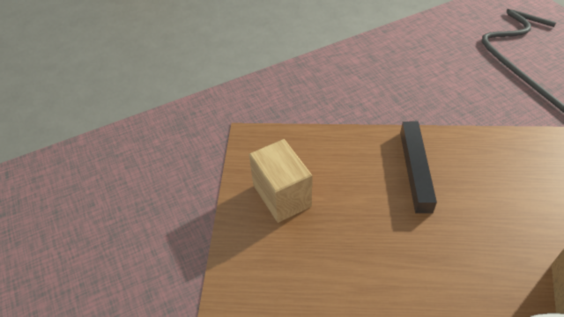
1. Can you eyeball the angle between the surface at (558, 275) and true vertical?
0°
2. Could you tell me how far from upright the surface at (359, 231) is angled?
90°
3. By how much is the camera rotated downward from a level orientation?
49°
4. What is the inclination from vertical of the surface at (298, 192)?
0°
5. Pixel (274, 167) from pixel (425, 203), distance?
0.130 m
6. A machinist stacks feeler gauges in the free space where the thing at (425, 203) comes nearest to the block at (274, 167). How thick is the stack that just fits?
0.089 m
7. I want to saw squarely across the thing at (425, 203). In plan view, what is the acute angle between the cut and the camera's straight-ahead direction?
89°
